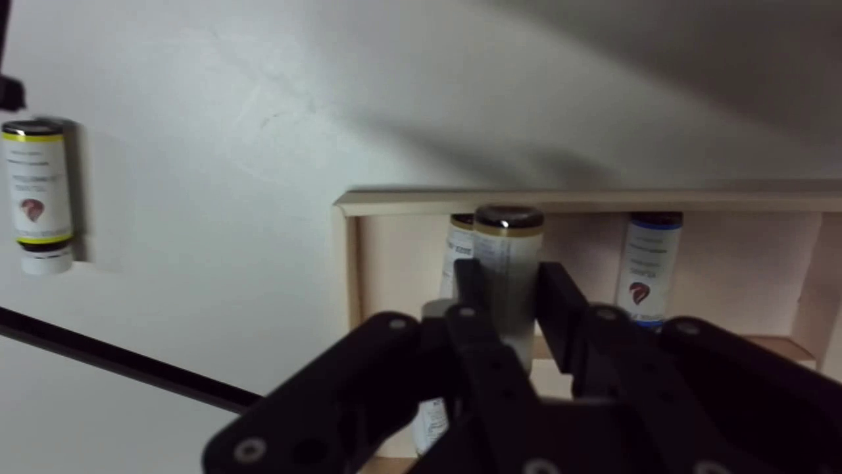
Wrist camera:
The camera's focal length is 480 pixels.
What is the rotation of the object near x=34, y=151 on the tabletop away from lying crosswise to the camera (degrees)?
83
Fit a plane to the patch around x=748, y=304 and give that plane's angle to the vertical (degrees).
89
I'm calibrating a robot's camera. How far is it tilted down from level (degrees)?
72
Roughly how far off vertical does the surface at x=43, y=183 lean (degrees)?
57
